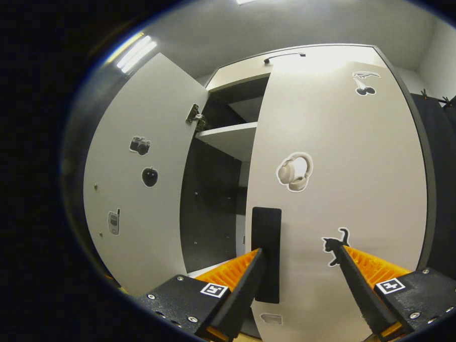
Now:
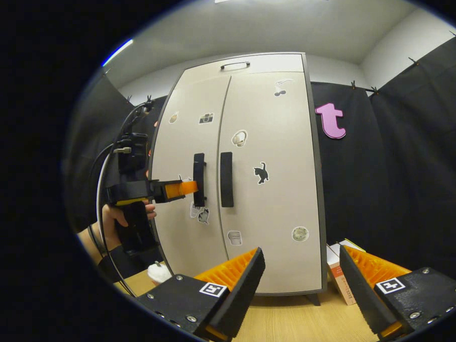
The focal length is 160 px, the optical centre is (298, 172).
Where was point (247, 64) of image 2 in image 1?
[302, 55]
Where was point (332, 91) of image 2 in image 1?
hidden
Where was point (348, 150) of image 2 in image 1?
hidden
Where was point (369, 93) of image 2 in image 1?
[442, 105]
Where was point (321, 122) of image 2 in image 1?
hidden
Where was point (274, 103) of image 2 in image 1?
[362, 103]
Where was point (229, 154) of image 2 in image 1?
[278, 207]
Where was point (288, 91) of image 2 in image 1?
[376, 89]
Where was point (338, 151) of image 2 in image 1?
hidden
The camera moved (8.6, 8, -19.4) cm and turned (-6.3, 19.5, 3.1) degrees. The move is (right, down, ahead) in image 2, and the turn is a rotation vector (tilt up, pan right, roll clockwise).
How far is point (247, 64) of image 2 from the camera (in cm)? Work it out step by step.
Match in image 1: (302, 55)
Lens distortion: too large to triangulate
Depth by eye ≈ 45.9 cm
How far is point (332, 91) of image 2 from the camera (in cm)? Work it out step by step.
Match in image 1: hidden, so can't triangulate
Depth by eye ≈ 96.6 cm
